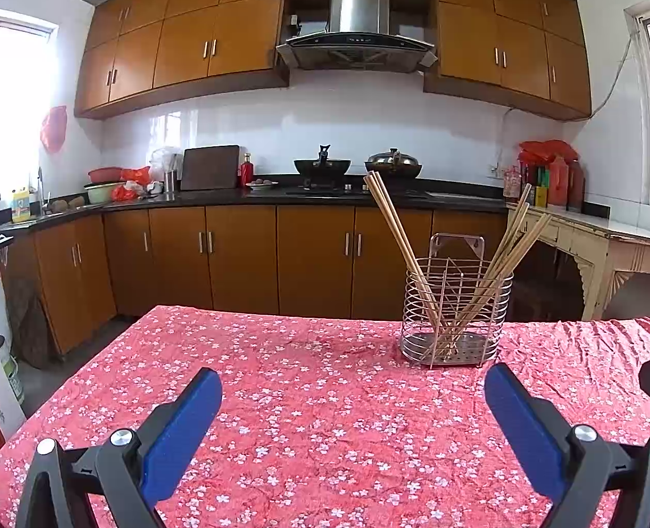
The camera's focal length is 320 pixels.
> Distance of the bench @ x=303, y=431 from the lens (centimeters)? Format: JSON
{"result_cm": 28.7}
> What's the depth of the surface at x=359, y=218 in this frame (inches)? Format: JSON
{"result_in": 58.6}
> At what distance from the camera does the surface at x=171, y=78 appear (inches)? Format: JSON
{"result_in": 60.4}
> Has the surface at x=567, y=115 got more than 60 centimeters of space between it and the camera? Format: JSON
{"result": true}
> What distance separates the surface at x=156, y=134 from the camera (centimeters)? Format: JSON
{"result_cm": 199.5}
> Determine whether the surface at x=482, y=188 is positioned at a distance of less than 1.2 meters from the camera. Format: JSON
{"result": false}
